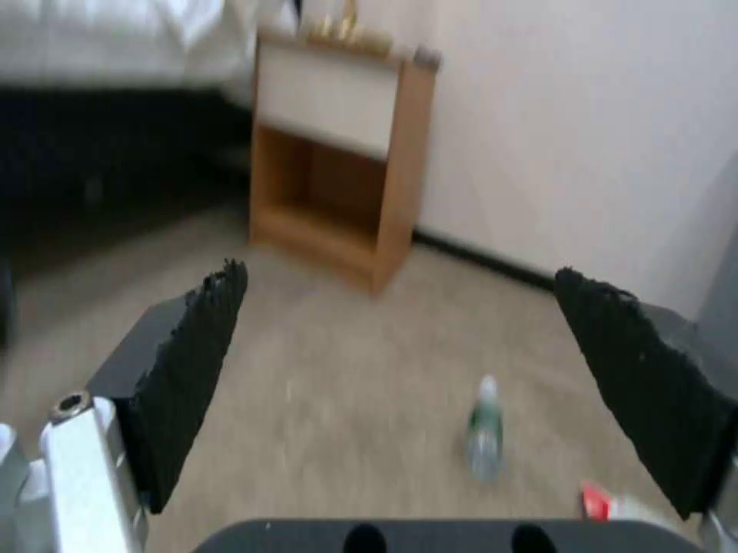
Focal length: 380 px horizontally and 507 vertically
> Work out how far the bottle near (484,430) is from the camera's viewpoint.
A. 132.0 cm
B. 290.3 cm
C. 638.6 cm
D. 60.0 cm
D. 60.0 cm
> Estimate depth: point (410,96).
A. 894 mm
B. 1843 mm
A. 894 mm
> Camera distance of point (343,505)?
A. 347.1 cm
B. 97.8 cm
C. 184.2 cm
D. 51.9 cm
D. 51.9 cm
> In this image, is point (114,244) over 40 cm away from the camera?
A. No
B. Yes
B. Yes
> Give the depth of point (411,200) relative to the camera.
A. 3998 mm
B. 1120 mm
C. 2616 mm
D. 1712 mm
B. 1120 mm
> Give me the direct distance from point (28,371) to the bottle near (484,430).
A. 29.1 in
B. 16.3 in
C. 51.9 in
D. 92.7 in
A. 29.1 in
